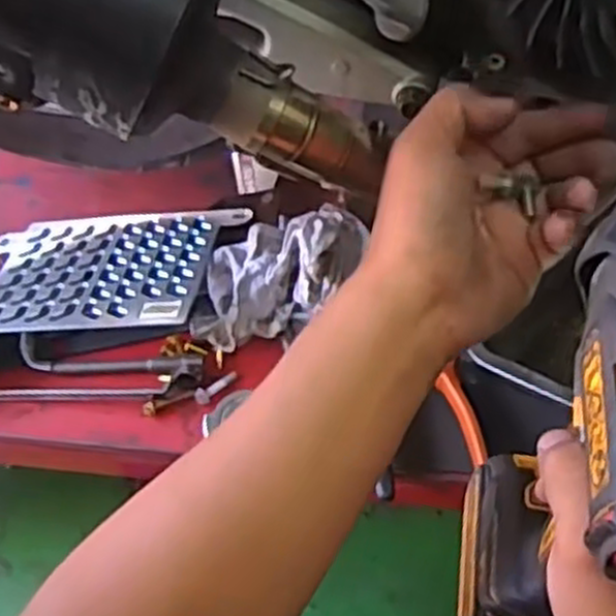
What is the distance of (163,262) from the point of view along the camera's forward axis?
2.175 feet

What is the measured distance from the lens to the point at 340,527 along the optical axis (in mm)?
378

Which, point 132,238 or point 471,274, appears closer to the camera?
point 471,274

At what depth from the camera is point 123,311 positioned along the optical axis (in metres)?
0.62

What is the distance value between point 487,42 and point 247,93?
163 millimetres

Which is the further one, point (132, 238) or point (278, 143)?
point (132, 238)

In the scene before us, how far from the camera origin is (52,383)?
0.64 meters

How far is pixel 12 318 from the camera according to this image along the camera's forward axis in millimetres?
636

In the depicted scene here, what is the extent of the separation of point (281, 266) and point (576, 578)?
364 millimetres

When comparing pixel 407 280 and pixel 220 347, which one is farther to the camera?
pixel 220 347

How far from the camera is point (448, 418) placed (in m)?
0.59

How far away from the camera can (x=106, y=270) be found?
2.188 ft

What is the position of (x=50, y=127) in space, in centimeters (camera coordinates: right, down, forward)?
(-19.4, -13.4, 65.6)

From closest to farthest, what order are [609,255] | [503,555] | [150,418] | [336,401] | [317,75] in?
[609,255] < [336,401] < [503,555] < [317,75] < [150,418]

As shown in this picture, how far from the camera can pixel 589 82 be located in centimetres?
44.6

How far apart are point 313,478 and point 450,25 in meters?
0.27

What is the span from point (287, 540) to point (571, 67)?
0.925 ft

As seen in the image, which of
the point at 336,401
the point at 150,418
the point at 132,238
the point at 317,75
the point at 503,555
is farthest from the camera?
the point at 132,238

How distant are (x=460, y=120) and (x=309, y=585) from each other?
22.7cm

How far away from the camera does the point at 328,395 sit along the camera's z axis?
1.192ft

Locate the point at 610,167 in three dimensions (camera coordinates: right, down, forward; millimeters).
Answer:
(148, -67, 404)

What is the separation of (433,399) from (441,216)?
249 mm

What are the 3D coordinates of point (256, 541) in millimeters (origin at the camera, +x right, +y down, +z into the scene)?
(-23, 104, 355)
